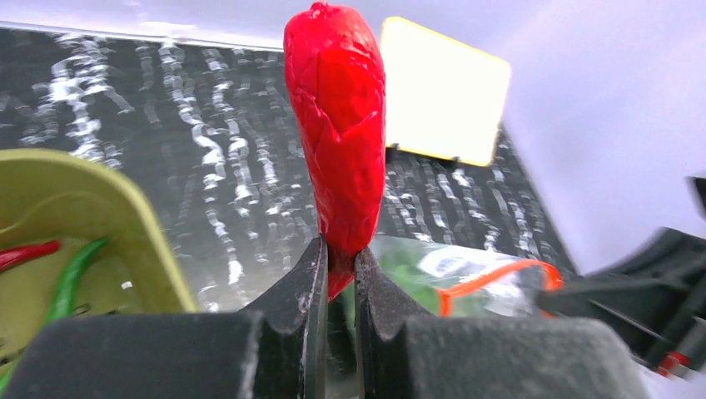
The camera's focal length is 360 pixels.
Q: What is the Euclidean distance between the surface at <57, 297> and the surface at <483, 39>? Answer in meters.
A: about 0.934 m
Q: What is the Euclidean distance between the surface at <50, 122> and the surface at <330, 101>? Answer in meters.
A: about 0.470 m
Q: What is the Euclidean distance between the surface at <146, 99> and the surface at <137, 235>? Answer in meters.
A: about 0.266 m
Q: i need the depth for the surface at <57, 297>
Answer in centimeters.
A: about 31.0 cm
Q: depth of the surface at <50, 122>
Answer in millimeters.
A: about 407 mm
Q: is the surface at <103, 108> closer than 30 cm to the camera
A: no
